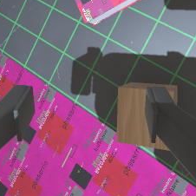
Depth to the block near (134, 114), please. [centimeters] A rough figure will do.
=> ~24 cm.
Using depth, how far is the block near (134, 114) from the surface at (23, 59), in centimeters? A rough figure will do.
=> ~19 cm.
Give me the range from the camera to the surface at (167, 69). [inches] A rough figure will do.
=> ~11 in.
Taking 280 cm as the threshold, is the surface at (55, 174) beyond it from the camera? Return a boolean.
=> False
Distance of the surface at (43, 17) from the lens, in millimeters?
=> ~321 mm.
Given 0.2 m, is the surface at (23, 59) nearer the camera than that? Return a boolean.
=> False
